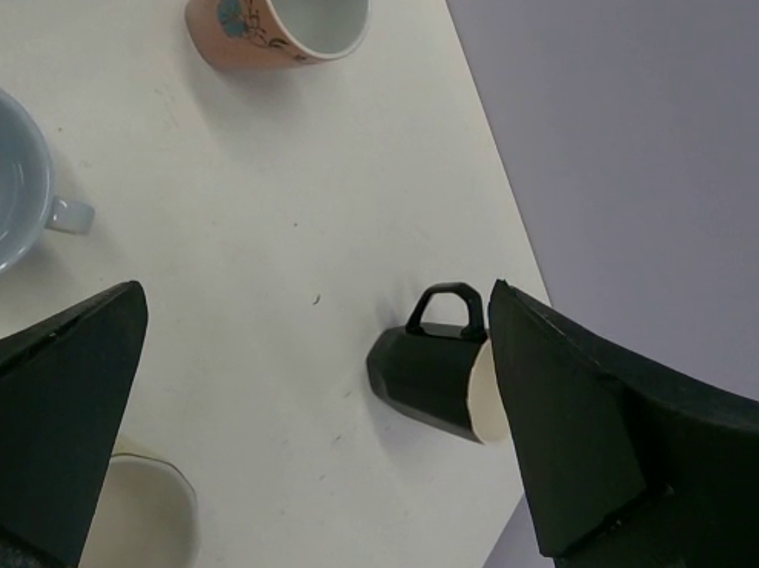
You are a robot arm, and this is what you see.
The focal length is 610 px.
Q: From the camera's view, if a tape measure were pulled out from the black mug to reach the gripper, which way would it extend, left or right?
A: Left.
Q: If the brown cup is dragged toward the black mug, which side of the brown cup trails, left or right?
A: Left.
